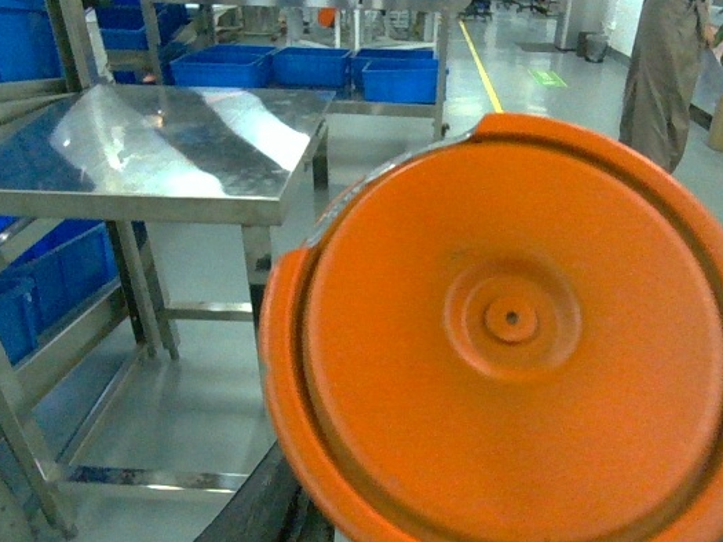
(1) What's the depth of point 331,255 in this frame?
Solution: ~2.6 inches
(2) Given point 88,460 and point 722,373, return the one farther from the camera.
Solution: point 88,460
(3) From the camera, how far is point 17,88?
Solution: ~43.2 inches
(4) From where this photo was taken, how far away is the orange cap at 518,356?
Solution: ~2.6 inches
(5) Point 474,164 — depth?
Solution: ~2.6 inches
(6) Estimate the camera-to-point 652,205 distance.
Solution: ~2.5 inches
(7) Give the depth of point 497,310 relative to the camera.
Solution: ~2.6 inches
